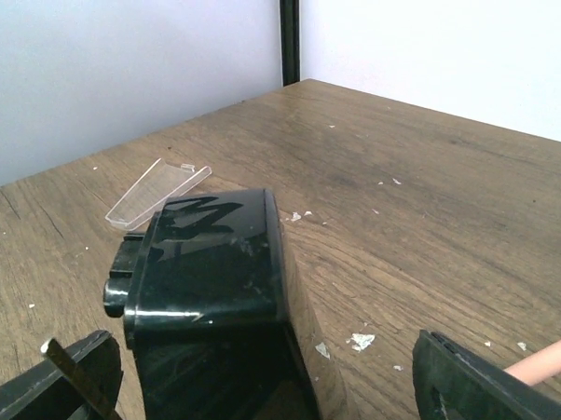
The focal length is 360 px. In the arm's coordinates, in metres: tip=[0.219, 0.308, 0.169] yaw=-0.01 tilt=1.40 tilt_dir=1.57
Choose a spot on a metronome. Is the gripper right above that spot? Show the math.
Metronome: at (212, 279)
Going straight down, the gripper lands at: (267, 354)
Error right in the image ≈ -0.007 m
Error up in the image ≈ -0.014 m (as if seen from straight overhead; perspective puts the point's pixel above the landing spot)
Image right, in the arm's axes = (cos(yaw), sin(yaw)) = (cos(-0.01), sin(-0.01)) = (1.000, -0.010)
Image up, in the arm's axes = (-sin(yaw), cos(yaw)) = (0.010, 1.000)
Move = error right · image right + error up · image up = -0.007 · (1.000, -0.010) + (-0.014) · (0.010, 1.000) = (-0.007, -0.014) m
Target = tip + move = (0.219, 0.308) + (-0.007, -0.014) = (0.212, 0.294) m
Distance to move = √((-0.007)² + (-0.014)²) = 0.016 m
Lined up (within 0.02 m)? 0.016 < 0.02, so yes
